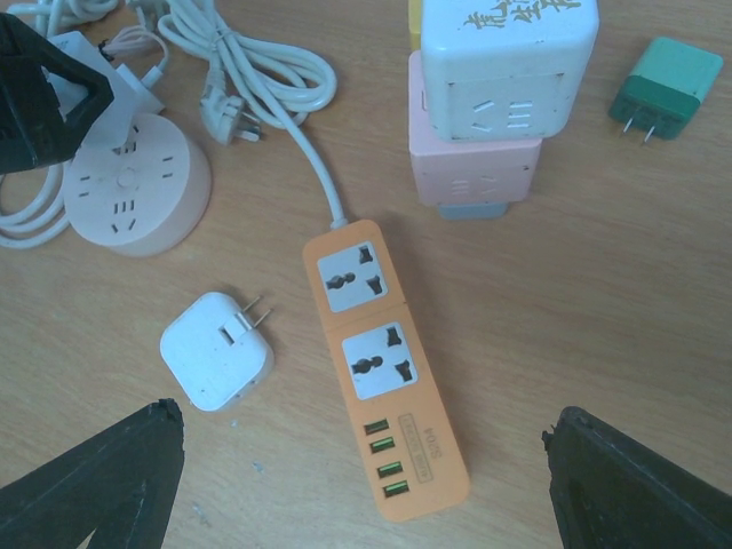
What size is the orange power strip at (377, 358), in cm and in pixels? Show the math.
Real span: about 15.6 cm
Edges: (335, 230), (429, 512)
Span in the image = sqrt((429 - 335)^2 + (512 - 230)^2) = 297 px
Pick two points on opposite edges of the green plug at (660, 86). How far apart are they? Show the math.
Real span: about 4.0 cm
Edges: (632, 70), (697, 109)
Span in the image = sqrt((697 - 632)^2 + (109 - 70)^2) = 76 px
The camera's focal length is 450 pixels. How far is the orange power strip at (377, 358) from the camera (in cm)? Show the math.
Distance from the camera = focal length * real span / span in the image = 450 * 15.6 / 297 = 23.6 cm
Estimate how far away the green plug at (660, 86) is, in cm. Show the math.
Distance from the camera = focal length * real span / span in the image = 450 * 4.0 / 76 = 23.7 cm
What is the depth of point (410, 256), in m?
0.282
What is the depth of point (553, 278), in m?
0.261
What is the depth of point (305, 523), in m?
0.256
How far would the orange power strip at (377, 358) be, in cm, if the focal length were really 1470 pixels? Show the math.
Distance from the camera = focal length * real span / span in the image = 1470 * 15.6 / 297 = 77.2 cm
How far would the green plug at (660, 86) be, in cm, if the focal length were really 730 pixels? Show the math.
Distance from the camera = focal length * real span / span in the image = 730 * 4.0 / 76 = 38.4 cm
